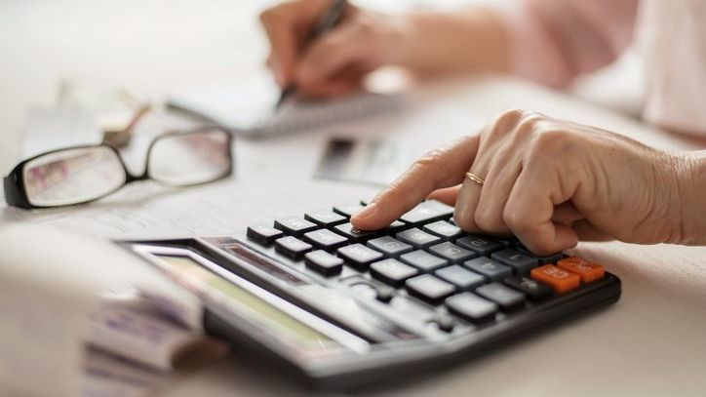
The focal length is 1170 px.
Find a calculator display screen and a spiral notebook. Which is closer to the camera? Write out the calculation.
Calculator display screen: at (251, 305), depth ≈ 47.0 cm
Spiral notebook: at (263, 111), depth ≈ 75.3 cm
Comparison: 47.0 < 75.3
Closer: calculator display screen
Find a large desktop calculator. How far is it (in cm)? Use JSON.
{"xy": [372, 291], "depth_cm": 47.8}
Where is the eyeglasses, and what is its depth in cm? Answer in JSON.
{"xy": [113, 172], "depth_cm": 61.0}
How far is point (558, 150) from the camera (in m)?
0.51
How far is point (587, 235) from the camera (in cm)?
55.4
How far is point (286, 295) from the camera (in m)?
0.47
